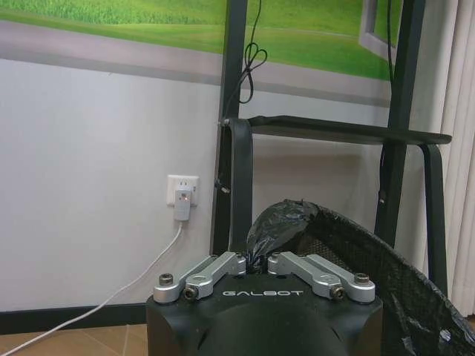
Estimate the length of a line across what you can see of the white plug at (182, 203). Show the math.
Real span ~ 8.6 cm
Edge pixels: (181, 220), (183, 189)
Span in the image = sqrt((183 - 181)**2 + (220 - 189)**2) = 31 px
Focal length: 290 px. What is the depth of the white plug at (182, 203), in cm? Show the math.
Distance from the camera = focal length * real span / span in the image = 290 * 8.6 / 31 = 80.5 cm
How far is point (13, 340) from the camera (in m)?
0.736
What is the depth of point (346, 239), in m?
0.294
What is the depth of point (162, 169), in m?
0.809
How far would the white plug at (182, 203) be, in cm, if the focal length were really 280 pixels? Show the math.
Distance from the camera = focal length * real span / span in the image = 280 * 8.6 / 31 = 77.7 cm
